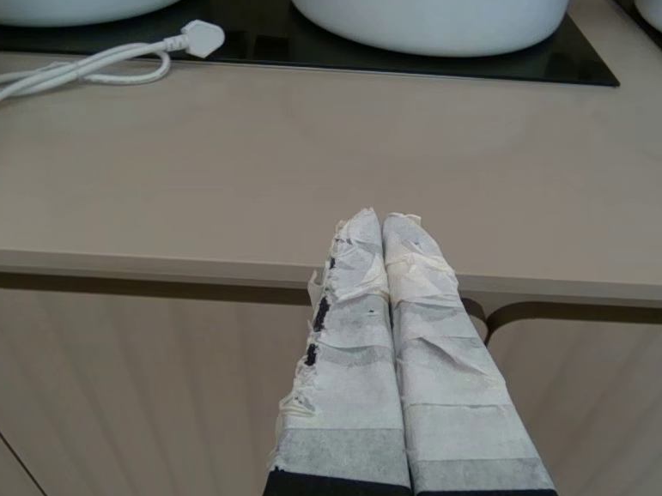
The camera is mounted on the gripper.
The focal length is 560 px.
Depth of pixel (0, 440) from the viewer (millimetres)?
527 mm

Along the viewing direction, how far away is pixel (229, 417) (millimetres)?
477 mm

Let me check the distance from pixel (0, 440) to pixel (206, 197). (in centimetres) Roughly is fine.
34 cm

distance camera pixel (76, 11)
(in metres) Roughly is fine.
0.57 m

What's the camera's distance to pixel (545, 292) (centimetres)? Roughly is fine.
36 cm

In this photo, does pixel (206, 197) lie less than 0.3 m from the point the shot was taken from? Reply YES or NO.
NO

